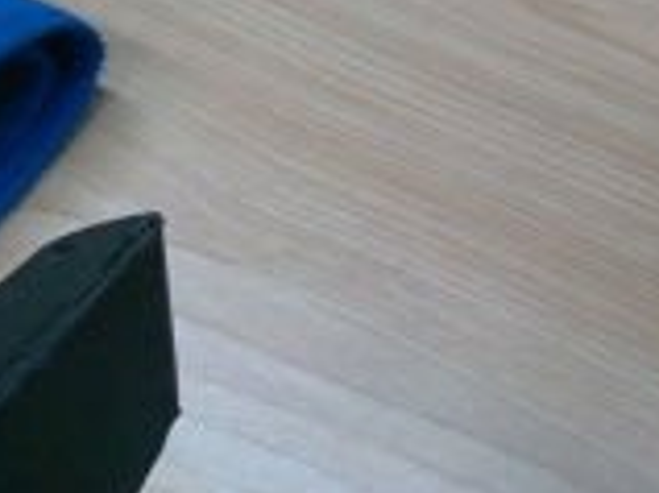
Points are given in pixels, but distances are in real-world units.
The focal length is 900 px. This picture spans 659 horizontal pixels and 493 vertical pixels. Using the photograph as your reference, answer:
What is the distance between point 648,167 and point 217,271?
8.7 centimetres

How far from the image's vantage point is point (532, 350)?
15.8 cm

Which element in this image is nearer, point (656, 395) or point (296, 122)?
point (656, 395)

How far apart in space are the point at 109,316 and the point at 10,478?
0.018m

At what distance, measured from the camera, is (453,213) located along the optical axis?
176mm

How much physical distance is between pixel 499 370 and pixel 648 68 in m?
0.080

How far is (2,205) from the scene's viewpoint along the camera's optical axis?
7.36 inches

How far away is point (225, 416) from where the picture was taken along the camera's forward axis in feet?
0.523

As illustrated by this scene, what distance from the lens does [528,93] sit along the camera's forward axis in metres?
0.190

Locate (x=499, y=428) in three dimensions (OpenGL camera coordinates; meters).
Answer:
(0.029, -0.031, -0.151)

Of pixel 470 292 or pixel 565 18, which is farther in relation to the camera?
pixel 565 18

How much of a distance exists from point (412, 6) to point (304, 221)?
0.212ft

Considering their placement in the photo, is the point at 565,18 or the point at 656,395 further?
the point at 565,18

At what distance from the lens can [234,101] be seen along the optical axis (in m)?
0.199

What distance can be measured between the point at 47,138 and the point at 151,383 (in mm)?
113

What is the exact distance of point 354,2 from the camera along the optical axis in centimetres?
21.2

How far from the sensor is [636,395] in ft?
0.493

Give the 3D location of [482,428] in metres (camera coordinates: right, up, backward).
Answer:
(0.026, -0.031, -0.151)

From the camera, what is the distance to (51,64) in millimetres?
193

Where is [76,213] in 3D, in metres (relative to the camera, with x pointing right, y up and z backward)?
(-0.049, 0.007, -0.188)

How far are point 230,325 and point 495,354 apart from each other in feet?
0.159
